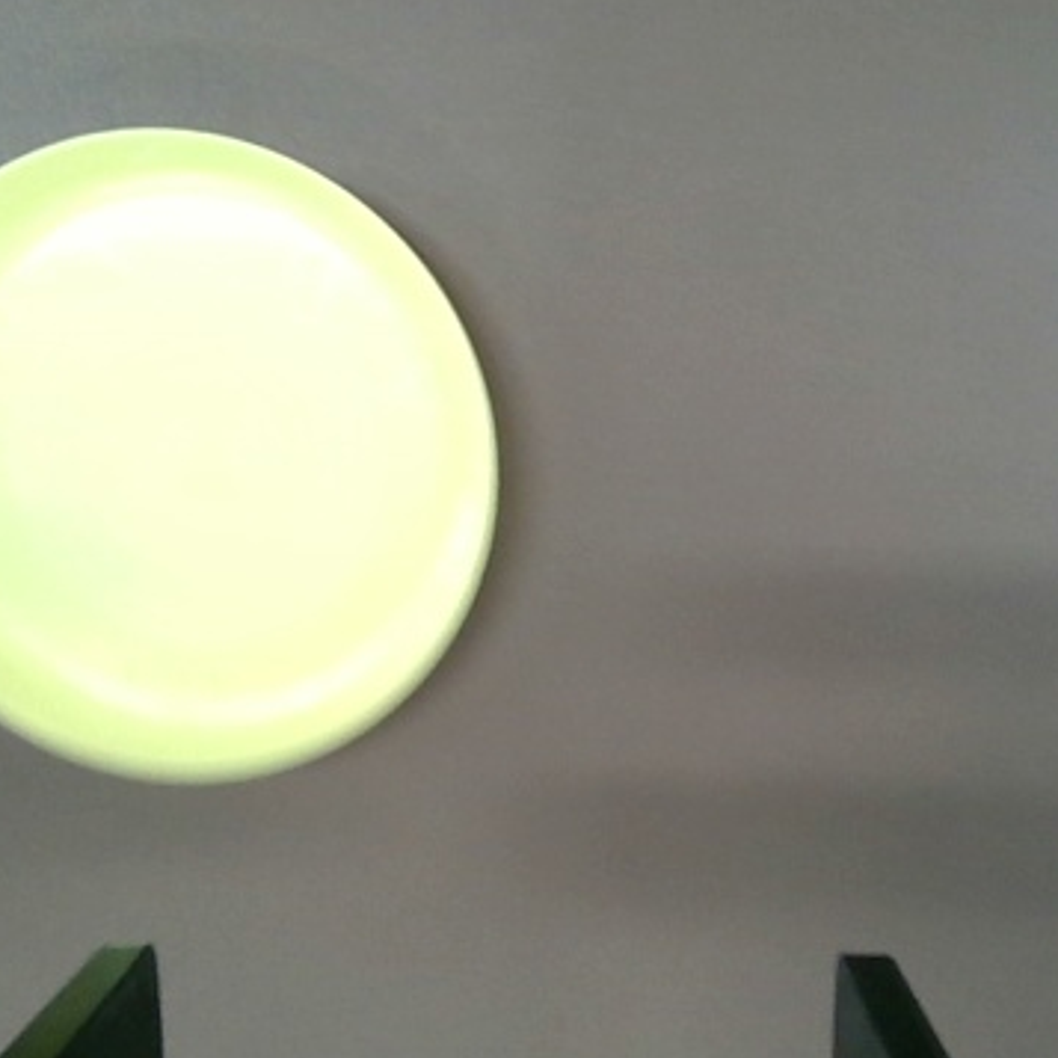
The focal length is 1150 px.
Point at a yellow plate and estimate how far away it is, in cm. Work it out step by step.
Pixel: (173, 457)
Edges: (173, 131), (173, 780)
Apparent size = 780 - 131 = 649 px
Physical size ≈ 19.0 cm
Depth = focal length * physical size / apparent size = 1150 * 19.0 / 649 = 33.7 cm
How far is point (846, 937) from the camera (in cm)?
36.9
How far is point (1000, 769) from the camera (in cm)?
36.0
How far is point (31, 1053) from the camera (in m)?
0.119
